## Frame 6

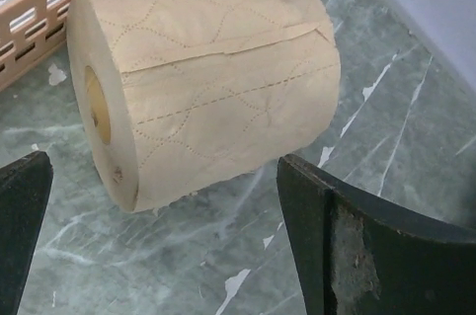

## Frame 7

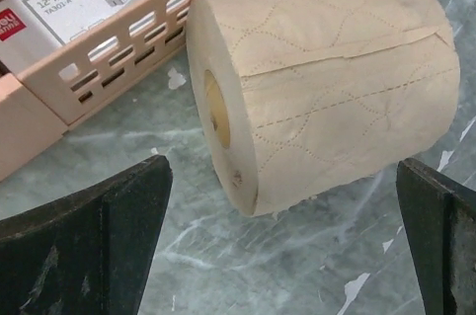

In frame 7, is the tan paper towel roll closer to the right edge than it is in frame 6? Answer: yes
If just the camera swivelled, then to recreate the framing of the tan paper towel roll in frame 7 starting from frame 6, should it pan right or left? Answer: left
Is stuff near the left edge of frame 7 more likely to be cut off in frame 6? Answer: yes
